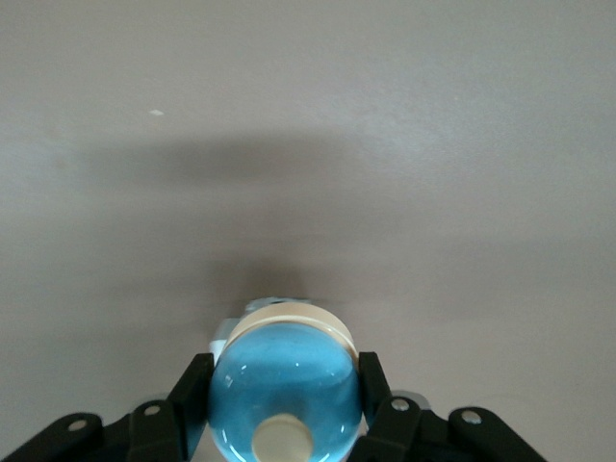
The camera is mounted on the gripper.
How far does the spot at 57,268 lie from the point of view of this shot, in cm? Return JSON.
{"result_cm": 28.1}
Is a blue bell in the frame? Return JSON.
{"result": true}
